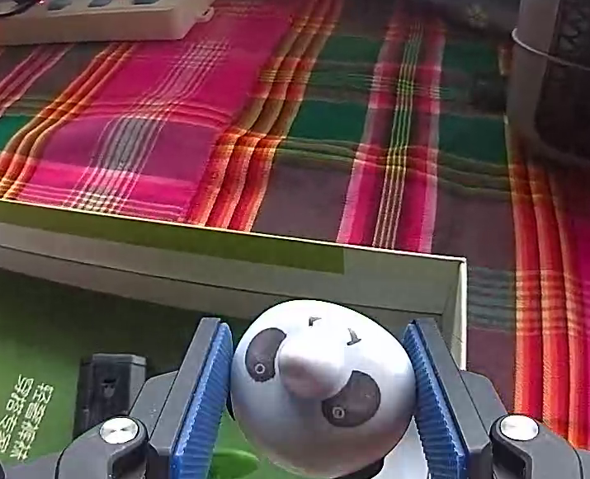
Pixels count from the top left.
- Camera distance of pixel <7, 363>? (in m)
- 0.176m
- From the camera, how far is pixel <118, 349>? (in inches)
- 7.0in
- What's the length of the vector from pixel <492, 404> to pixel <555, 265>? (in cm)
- 12.9cm
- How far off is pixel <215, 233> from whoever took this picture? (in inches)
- 6.6in
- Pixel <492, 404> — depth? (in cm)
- 8.7cm
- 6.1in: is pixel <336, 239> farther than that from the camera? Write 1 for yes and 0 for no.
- 1
